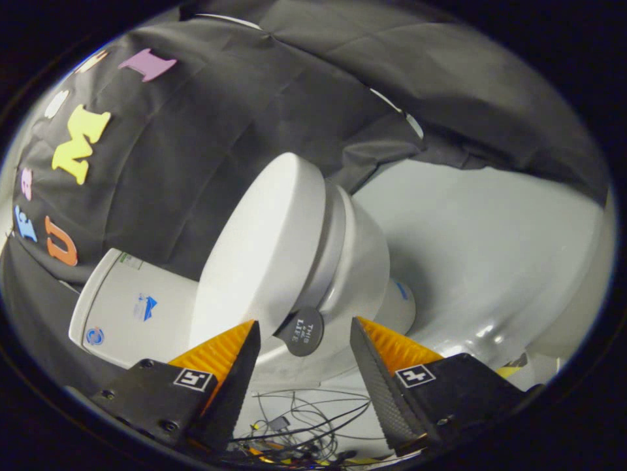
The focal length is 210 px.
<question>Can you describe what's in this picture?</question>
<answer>A fisheye view shows a gripper with black and orange fingers near a white toilet, with colourful letters on a dark cloth backdrop and loose cables below.</answer>
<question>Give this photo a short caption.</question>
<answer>Gripper in front of a white toilet</answer>
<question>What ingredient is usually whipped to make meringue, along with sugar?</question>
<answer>Egg whites</answer>
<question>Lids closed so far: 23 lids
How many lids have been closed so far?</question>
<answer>23 lids have been closed so far.</answer>
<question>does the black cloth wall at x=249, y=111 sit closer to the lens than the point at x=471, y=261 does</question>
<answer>Nope.</answer>
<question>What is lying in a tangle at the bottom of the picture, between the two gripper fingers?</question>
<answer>Cables</answer>
